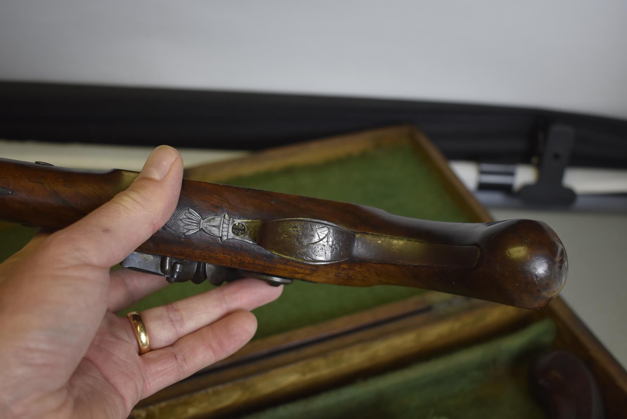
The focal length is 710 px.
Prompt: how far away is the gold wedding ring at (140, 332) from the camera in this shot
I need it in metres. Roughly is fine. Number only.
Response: 0.33

